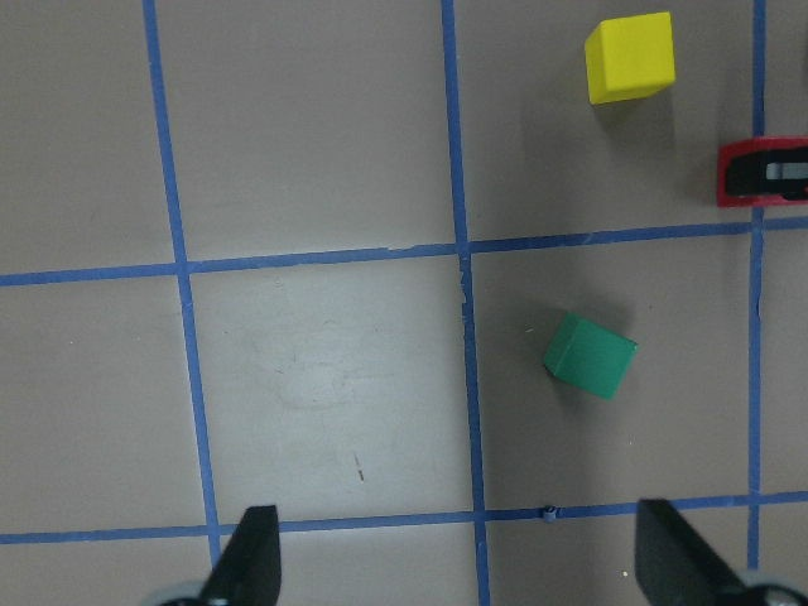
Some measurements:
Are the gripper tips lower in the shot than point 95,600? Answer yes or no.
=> No.
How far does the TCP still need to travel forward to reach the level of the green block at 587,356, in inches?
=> Roughly 11.4 in.
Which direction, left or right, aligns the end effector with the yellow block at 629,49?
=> Right.
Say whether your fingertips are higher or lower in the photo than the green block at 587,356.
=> Lower.
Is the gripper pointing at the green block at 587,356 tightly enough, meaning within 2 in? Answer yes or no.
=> No.
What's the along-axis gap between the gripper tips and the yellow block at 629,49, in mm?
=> Roughly 286 mm.
